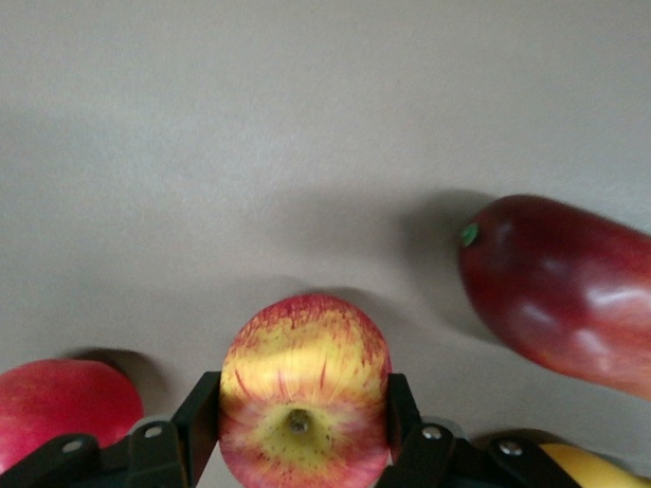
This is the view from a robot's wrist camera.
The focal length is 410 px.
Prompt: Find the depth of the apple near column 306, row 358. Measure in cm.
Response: 13cm

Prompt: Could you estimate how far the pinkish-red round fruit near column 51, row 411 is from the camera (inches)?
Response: 6in

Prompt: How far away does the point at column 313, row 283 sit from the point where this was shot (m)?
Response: 0.20m

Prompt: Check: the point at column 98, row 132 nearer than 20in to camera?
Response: yep

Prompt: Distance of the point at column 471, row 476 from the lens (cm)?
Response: 10cm

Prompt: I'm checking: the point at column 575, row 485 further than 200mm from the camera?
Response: nope

